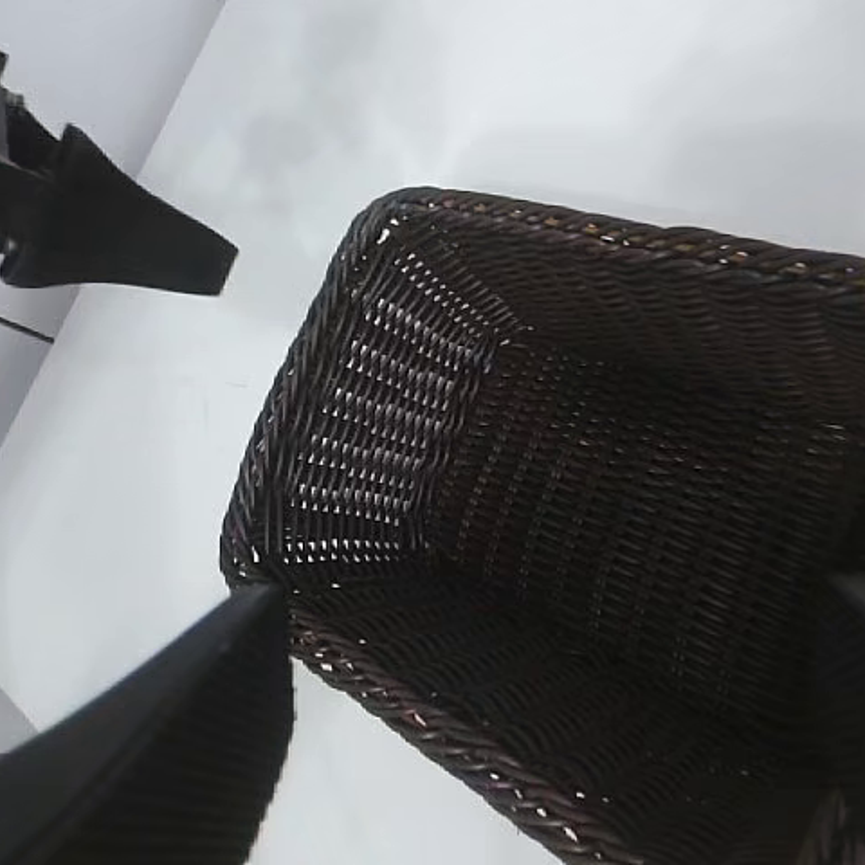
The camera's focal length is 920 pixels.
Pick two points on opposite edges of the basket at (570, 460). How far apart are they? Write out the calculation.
True size ≈ 19.2 cm
Edges: (523, 829), (703, 232)
Size in pixels = √((703 - 523)² + (829 - 232)²) = 624 px
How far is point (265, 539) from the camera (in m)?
0.40
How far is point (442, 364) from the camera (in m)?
0.46
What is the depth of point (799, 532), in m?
0.36
